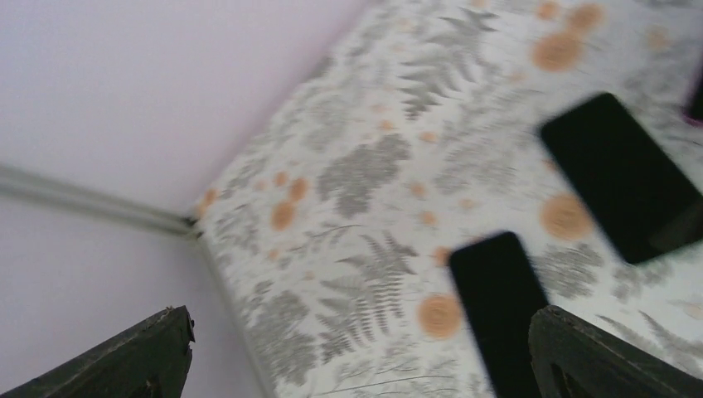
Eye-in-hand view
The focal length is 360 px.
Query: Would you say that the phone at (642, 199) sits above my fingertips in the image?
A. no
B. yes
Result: B
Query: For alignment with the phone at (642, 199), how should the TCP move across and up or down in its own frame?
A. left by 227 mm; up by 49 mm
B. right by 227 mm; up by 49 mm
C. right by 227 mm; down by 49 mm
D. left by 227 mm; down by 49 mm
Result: C
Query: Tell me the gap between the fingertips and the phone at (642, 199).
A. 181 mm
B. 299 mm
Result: B
